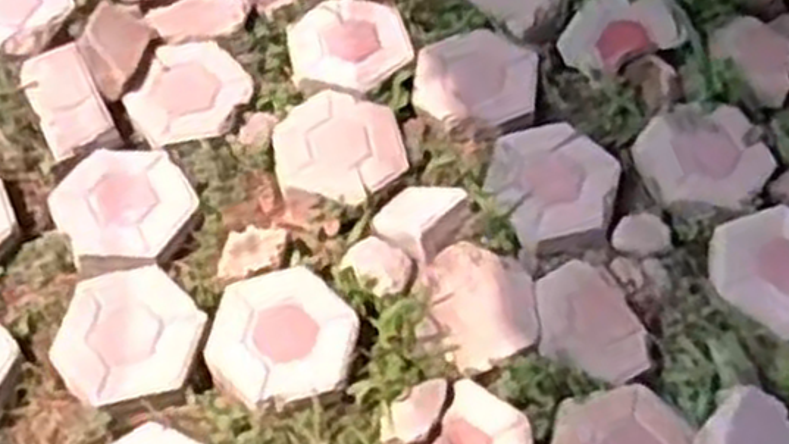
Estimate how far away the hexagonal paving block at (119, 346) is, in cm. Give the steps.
Endpoints: (54, 337), (203, 337)
Real span ≈ 20.8 cm
Apparent span = 203 - 54 = 149 px
Focal length ≈ 1160 px
Depth = focal length * real span / apparent span = 1160 * 20.8 / 149 = 161.9 cm
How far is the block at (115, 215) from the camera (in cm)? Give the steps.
Endpoints: (48, 208), (199, 208)
Real span ≈ 23.0 cm
Apparent span = 199 - 48 = 151 px
Depth = focal length * real span / apparent span = 1160 * 23.0 / 151 = 176.7 cm
